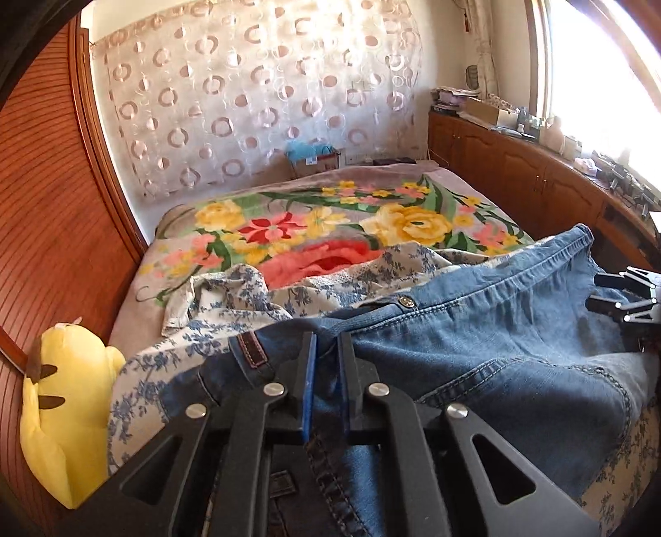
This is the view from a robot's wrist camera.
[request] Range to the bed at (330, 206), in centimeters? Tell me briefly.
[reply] Along the camera's viewing axis, the bed at (330, 206) is 94.3 cm out.
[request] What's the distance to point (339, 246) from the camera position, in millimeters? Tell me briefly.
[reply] Seen from the camera, point (339, 246) lies at a depth of 753 mm.
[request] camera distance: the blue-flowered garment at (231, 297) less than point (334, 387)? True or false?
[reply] false
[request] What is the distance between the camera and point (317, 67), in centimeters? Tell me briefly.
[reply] Relative to the camera, point (317, 67) sits at a depth of 128.1 cm.
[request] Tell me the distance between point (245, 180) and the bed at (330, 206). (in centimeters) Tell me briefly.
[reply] The real-world distance between point (245, 180) and the bed at (330, 206) is approximately 104.6 cm.
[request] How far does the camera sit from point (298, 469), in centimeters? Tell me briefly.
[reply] The depth of point (298, 469) is 10.6 cm.
